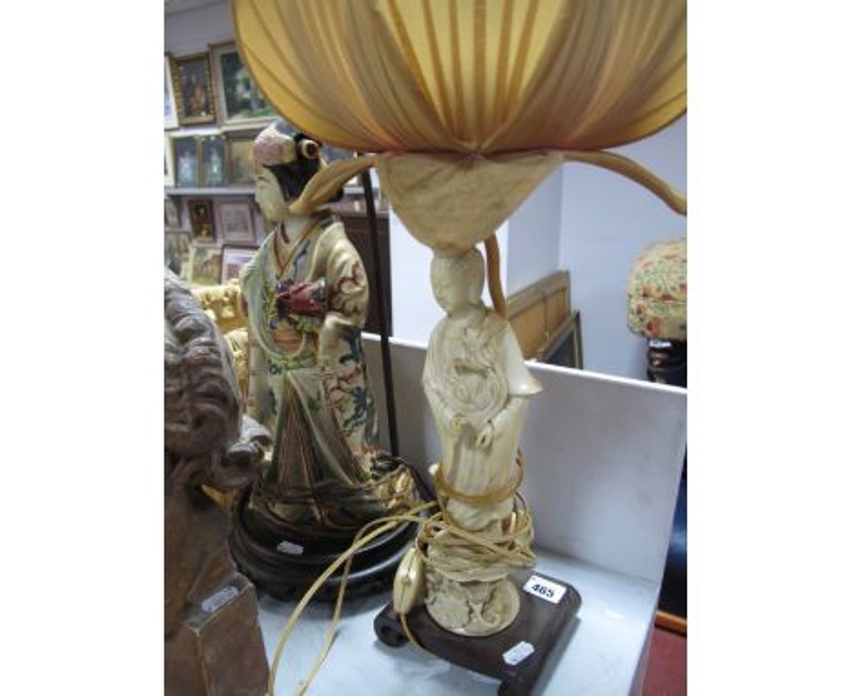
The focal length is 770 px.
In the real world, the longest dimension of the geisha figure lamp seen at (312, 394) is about 0.451 m.
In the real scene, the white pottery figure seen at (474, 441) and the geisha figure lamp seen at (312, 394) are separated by 0.209 m, point to point.
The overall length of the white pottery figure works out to 0.290 m.
